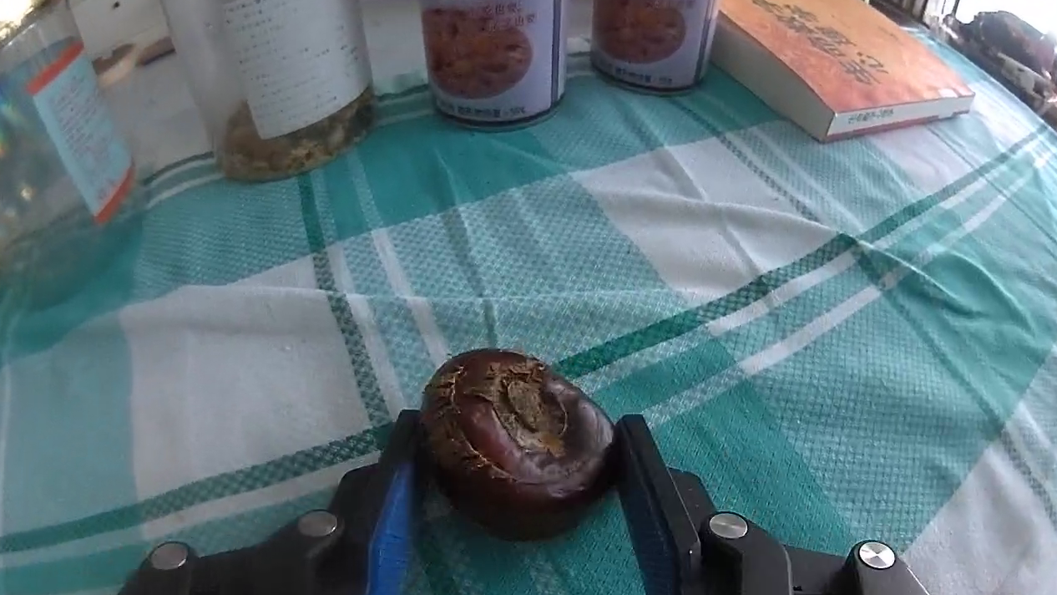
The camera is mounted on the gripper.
Tell me the x, y and z of the orange book as seen from the camera, in centimeters, with x right, y down, z forward.
(16.9, -12.9, 22.7)
